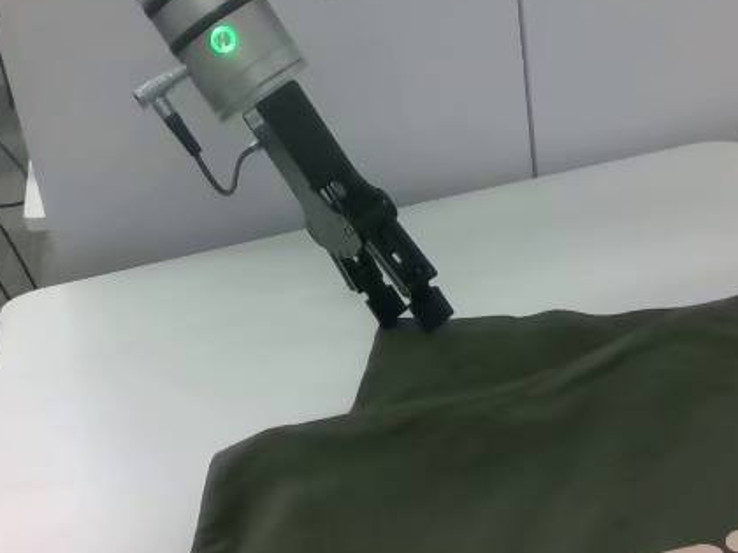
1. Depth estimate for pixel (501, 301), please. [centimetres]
It's roughly 65.4 centimetres from the lens.
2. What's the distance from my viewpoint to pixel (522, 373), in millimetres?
Roughly 559 millimetres from the viewpoint.
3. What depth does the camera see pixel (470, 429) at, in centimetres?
Close to 50.5 centimetres.
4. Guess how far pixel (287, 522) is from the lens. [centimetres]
Somewhere near 45.5 centimetres.
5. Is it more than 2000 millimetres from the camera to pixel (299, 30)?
no
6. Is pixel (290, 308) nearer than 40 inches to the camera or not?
yes
